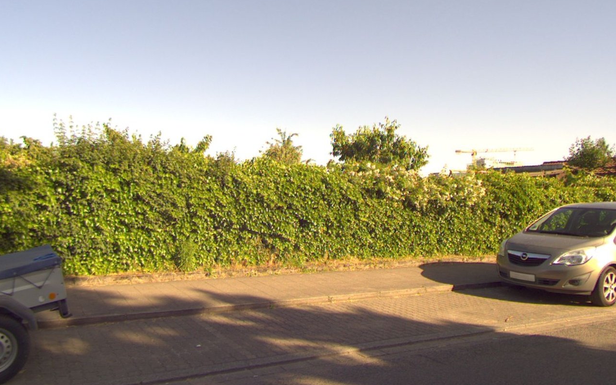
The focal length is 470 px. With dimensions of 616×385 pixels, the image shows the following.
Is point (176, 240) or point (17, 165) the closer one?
point (17, 165)

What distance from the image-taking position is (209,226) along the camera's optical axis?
8675 millimetres

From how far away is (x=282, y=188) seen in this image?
9481 millimetres

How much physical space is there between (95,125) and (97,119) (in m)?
0.40

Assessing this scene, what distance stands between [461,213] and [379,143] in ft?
28.4

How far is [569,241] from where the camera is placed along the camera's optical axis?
26.3 feet

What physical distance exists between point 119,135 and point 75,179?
1.10 metres

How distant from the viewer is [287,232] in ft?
31.0

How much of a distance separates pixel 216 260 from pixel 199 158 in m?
1.84

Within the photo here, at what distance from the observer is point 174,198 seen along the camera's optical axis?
8133 millimetres

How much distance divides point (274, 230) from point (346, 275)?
1.99 m

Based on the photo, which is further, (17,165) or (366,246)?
(366,246)

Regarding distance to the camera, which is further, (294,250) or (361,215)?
(361,215)

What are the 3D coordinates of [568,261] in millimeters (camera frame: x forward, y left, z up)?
(7834, -3995, -1035)

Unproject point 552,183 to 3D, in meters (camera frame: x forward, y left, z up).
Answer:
(14.29, -6.85, 0.24)

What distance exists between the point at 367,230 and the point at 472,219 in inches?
125

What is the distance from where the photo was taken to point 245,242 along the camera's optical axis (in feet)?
29.5

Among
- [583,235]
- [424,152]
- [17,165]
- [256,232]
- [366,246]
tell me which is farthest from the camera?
[424,152]

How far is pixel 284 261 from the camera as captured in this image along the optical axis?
8.80 m

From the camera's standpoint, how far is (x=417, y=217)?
37.5 ft

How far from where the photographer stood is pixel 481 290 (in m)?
7.89

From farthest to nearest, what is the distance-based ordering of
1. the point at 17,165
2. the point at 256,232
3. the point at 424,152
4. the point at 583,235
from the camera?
the point at 424,152 → the point at 256,232 → the point at 583,235 → the point at 17,165

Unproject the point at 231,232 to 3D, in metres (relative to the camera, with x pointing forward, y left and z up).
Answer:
(8.92, 1.47, -0.73)
